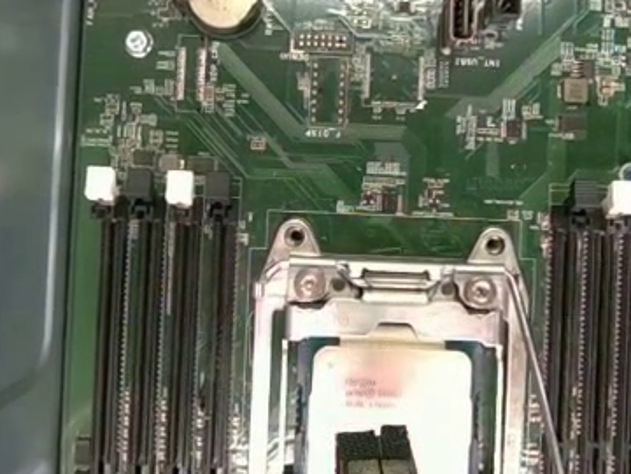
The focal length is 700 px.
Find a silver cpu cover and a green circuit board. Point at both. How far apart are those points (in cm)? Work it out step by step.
Silver cpu cover: pixel (367, 344), depth ≈ 18.7 cm
Green circuit board: pixel (344, 116), depth ≈ 19.6 cm
Difference across the image ≈ 6.2 cm
Depth difference = 19.6 - 18.7 = 0.9 cm
Total distance = √(difference across the image² + depth difference²) = √(6.2² + 0.9²) = 6.3 cm
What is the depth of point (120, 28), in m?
0.196
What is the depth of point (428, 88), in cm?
19.6
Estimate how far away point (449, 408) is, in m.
0.185
